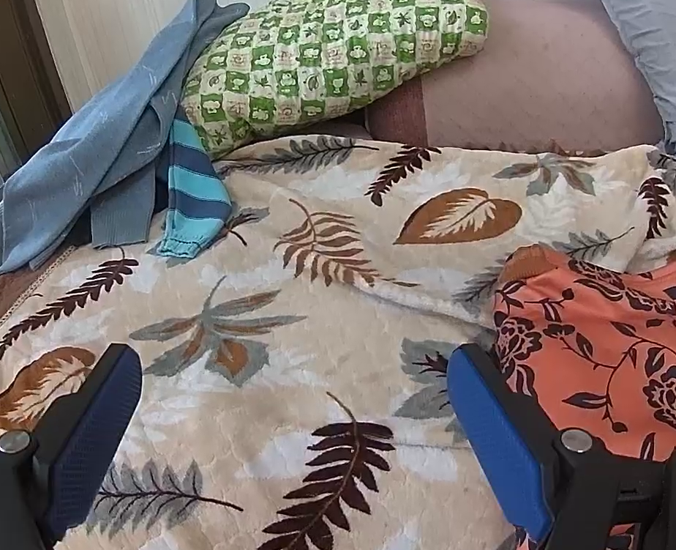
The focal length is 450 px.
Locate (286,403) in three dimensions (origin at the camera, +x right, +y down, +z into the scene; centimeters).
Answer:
(-4.1, 10.6, 35.9)

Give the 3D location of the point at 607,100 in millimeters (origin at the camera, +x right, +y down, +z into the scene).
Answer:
(459, -272, 612)

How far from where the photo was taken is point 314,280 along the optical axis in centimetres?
47.5

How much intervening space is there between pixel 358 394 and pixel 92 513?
0.239 meters

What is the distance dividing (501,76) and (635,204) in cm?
29.6

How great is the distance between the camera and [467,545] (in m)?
0.258

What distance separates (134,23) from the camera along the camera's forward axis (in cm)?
93.9

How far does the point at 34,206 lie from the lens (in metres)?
0.533

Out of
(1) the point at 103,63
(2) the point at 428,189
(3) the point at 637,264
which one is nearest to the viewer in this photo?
(3) the point at 637,264

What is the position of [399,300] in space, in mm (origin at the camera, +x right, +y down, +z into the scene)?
(59, 25, 431)

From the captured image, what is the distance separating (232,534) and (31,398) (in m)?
0.250

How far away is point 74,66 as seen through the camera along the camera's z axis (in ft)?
3.270

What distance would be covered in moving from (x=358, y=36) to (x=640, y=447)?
23.99 inches

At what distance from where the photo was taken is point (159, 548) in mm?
263

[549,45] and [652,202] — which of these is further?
[549,45]

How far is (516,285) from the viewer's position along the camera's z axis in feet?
1.239

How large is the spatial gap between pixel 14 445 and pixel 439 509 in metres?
0.285

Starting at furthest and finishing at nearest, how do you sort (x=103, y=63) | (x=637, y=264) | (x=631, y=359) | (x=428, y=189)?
1. (x=103, y=63)
2. (x=428, y=189)
3. (x=637, y=264)
4. (x=631, y=359)

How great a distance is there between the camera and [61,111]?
997mm

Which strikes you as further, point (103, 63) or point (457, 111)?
point (103, 63)

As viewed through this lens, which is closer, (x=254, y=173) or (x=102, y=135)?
(x=102, y=135)

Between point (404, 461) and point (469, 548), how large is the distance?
0.279ft

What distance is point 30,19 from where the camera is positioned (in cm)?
80.8
